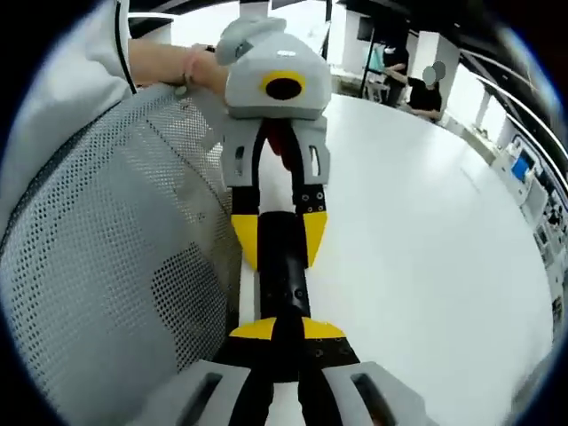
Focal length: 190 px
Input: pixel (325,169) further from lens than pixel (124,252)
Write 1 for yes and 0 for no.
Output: 1
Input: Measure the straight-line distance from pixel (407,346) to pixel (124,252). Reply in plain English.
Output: I get 244 mm.
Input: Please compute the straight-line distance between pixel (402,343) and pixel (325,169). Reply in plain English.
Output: About 169 mm.
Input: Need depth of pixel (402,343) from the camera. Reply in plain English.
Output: Its depth is about 120 mm.
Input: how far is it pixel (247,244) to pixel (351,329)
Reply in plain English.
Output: Approximately 111 mm.
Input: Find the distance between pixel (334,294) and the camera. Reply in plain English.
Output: Somewhere near 152 mm.
